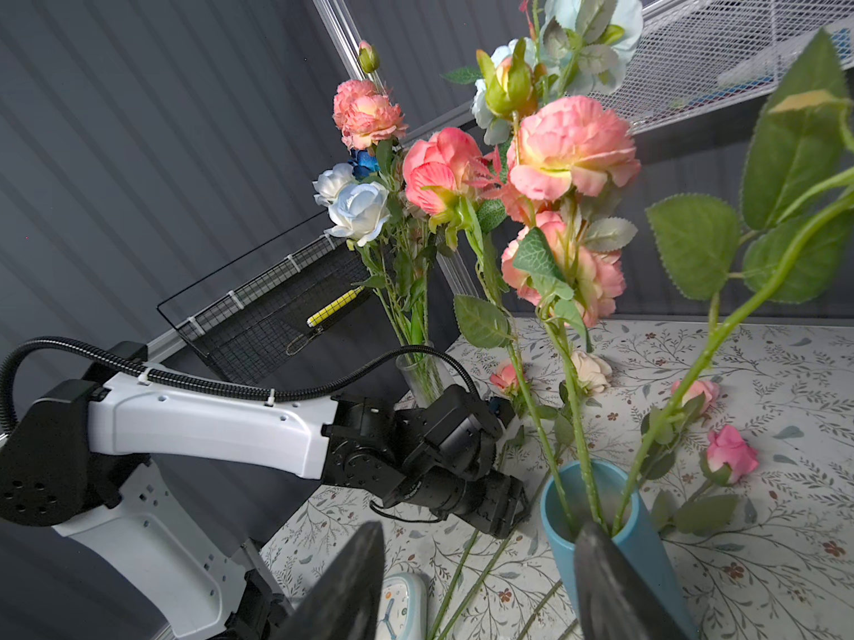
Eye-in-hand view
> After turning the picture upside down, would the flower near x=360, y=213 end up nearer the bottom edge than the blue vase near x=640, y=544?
yes
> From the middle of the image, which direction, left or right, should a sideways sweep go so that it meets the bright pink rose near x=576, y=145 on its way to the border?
right
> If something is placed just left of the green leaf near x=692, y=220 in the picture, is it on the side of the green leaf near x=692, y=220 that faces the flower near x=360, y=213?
yes
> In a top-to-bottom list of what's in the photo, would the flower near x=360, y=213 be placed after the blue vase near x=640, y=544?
no
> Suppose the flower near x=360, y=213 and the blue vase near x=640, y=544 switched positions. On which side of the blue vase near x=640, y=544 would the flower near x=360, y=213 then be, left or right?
right
